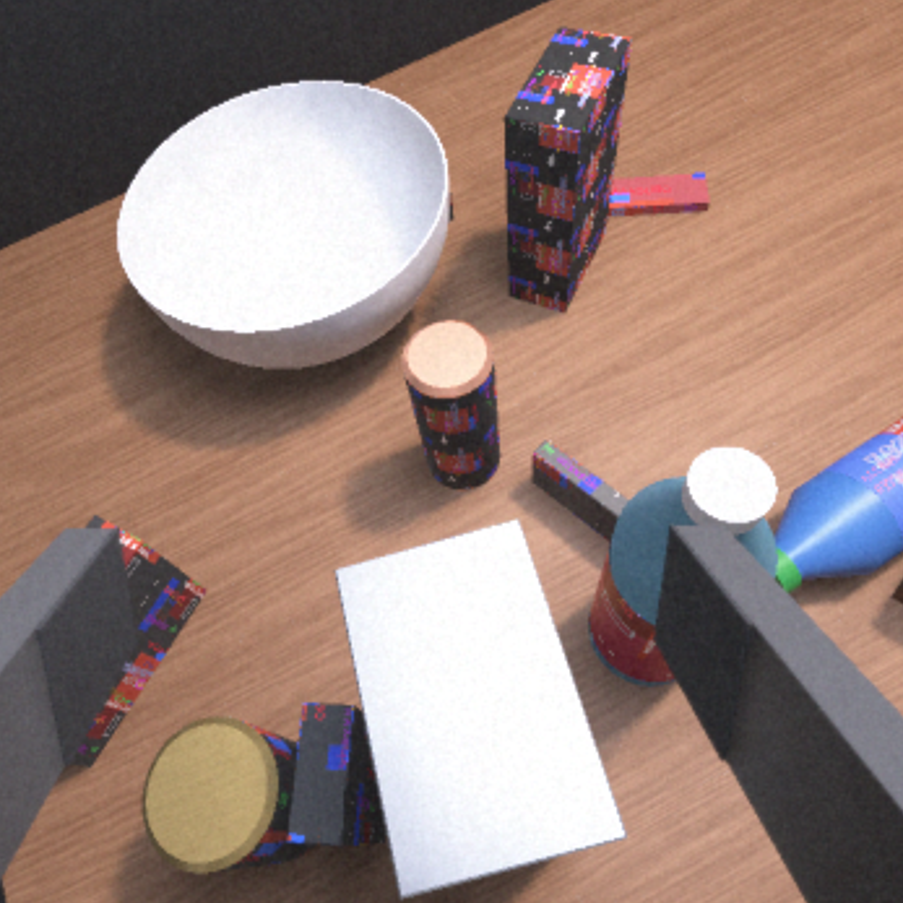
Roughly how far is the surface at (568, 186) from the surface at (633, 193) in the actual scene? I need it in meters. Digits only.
0.175
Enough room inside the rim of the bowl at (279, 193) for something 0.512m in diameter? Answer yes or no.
no
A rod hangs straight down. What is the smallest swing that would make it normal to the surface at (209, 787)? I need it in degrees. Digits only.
0
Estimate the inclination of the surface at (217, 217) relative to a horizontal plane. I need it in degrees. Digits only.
54
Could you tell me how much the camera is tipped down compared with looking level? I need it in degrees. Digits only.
62
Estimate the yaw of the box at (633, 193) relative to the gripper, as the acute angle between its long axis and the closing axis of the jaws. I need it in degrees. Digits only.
4
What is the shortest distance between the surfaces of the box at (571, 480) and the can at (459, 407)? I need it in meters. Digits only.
0.026
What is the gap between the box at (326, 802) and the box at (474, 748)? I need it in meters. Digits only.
0.023
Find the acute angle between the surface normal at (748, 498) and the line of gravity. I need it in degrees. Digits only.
0
